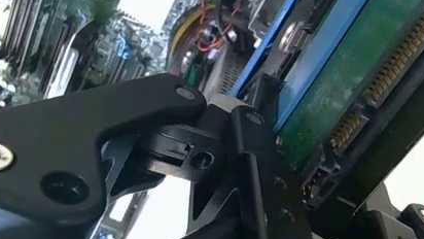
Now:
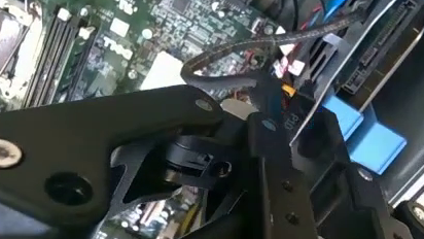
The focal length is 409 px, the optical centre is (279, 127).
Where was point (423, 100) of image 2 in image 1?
out of view
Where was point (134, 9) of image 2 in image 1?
out of view
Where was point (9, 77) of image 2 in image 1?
out of view
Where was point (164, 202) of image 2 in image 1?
hidden
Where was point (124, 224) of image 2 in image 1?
hidden
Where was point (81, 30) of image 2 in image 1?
out of view
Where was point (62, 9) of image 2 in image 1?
out of view
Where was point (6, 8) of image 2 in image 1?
out of view
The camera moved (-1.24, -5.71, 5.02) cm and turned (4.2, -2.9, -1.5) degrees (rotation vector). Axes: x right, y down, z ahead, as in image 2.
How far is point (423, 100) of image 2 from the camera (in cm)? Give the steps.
Same point in image 1: out of view, so can't triangulate
Depth ≈ 26.5 cm
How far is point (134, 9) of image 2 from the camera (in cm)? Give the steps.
Same point in image 1: out of view, so can't triangulate
Depth ≈ 33.9 cm
